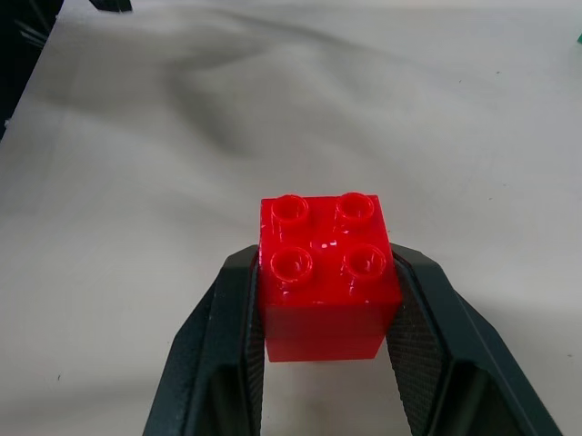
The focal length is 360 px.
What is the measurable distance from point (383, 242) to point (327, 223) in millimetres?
13

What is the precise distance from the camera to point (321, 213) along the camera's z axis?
0.287 ft

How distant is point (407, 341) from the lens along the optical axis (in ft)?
0.23

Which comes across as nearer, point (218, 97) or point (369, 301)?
point (369, 301)

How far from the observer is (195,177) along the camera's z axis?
0.16 m

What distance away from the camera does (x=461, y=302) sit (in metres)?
0.07

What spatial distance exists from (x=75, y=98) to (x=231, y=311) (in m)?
0.20

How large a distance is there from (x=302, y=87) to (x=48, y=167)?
13.6 centimetres

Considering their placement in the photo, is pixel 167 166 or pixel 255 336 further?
pixel 167 166

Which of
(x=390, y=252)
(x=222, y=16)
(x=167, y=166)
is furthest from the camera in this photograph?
(x=222, y=16)

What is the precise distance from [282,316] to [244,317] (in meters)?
0.01

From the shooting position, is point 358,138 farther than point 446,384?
Yes

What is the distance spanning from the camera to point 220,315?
0.07 metres

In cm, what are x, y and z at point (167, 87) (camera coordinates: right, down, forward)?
(-6.6, -7.3, 19.9)

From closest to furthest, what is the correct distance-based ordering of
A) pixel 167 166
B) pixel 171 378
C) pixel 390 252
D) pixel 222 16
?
1. pixel 171 378
2. pixel 390 252
3. pixel 167 166
4. pixel 222 16

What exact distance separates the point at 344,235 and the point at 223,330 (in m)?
0.04

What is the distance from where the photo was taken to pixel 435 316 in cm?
6.3

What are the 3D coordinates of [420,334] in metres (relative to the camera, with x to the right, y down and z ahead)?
(0.025, 0.022, 0.065)

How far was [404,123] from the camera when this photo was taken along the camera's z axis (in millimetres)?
183

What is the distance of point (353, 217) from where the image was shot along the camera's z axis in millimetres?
83

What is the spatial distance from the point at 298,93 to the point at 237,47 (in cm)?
5.7

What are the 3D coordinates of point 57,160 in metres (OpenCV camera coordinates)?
(-0.112, -0.028, 0.173)

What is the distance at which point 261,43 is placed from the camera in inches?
8.72
